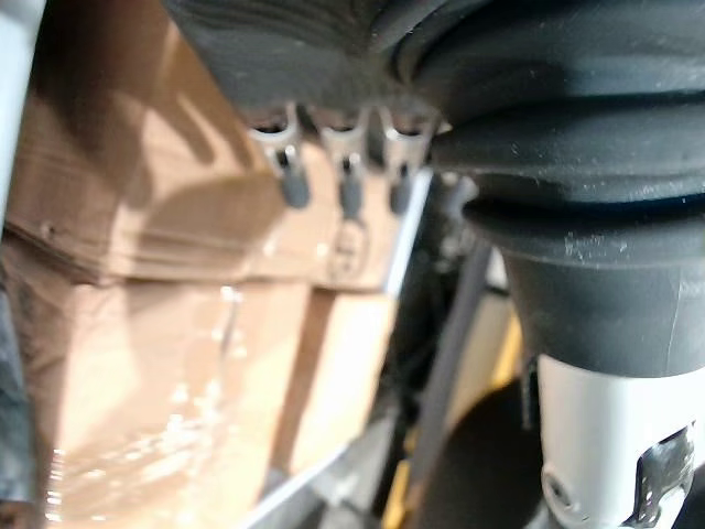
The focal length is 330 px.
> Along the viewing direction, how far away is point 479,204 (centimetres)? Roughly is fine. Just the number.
7
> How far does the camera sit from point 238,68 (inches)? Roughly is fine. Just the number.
3
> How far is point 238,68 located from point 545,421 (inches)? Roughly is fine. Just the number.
4
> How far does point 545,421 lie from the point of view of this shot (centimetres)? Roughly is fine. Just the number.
8
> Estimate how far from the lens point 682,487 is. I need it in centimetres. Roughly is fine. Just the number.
7
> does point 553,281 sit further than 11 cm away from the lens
no
